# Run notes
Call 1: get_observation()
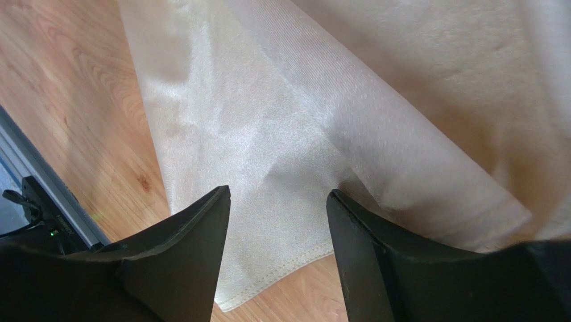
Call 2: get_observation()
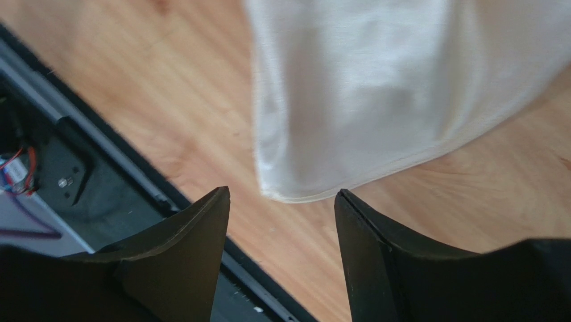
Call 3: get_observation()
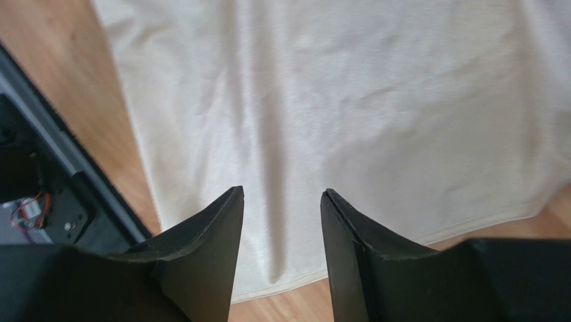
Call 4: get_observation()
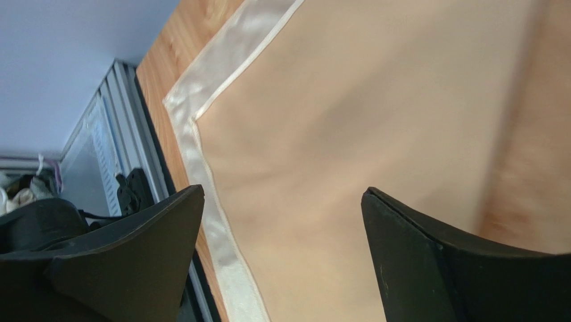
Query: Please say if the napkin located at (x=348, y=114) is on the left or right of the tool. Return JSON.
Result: {"result": "right"}
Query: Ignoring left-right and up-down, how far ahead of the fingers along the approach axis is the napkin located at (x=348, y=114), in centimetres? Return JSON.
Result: {"result_cm": 9.7}
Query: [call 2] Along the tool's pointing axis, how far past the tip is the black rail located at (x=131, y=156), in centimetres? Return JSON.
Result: {"result_cm": 8.3}
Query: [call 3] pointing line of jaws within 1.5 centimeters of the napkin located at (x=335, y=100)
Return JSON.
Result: {"result": false}
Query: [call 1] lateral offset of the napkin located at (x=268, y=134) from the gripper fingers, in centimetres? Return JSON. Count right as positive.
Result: {"right_cm": -0.7}
